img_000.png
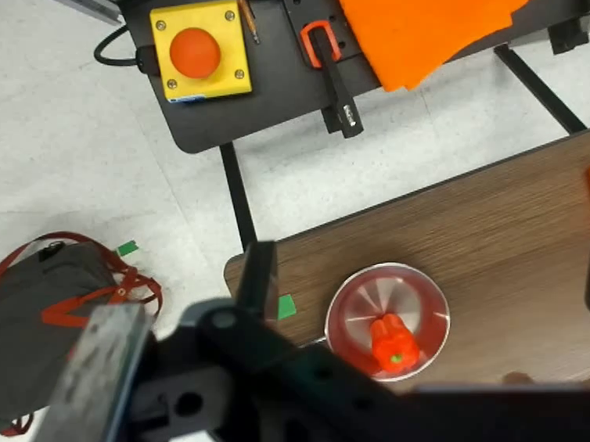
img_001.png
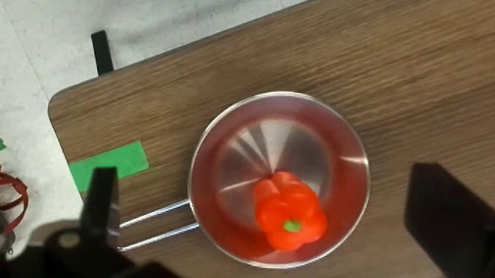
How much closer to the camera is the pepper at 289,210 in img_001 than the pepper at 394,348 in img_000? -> 8.8 inches
